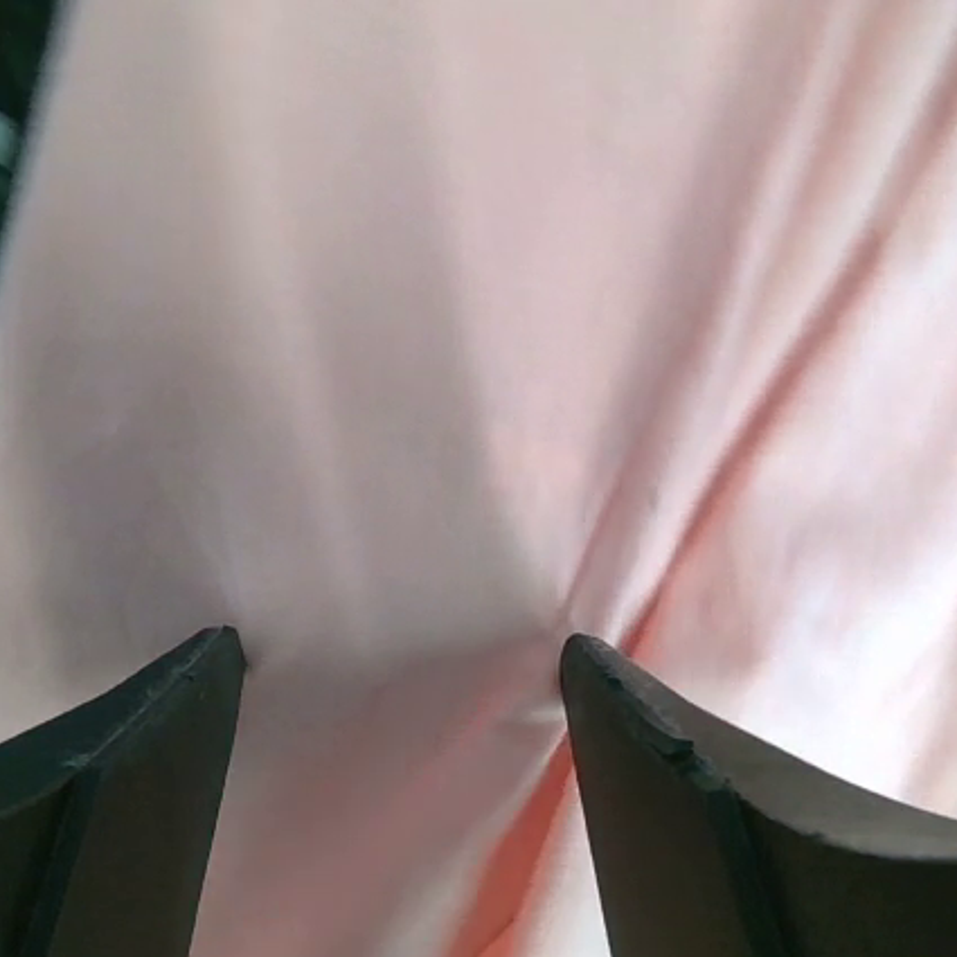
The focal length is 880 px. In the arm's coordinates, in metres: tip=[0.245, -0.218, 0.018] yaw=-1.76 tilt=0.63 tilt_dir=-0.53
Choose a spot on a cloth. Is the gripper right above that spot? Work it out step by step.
Cloth: pixel (437, 336)
Going straight down, the gripper lands at: (390, 650)
Offset right in the picture: about 0.007 m
Offset up in the picture: about 0.053 m
Picture right, in the arm's axes = (cos(yaw), sin(yaw)) = (cos(-1.76), sin(-1.76)) = (-0.188, -0.982)
Picture up, in the arm's axes = (-sin(yaw), cos(yaw)) = (0.982, -0.188)
Move = offset right * picture right + offset up * picture up = 0.007 * (-0.188, -0.982) + 0.053 * (0.982, -0.188) = (0.051, -0.017) m
Goal = tip + move = (0.245, -0.218) + (0.051, -0.017) = (0.296, -0.235) m
Distance to move = sqrt(0.051^2 + (-0.017)^2) = 0.054 m
Lined up (within 0.02 m)? 0.054 >= 0.02, so no
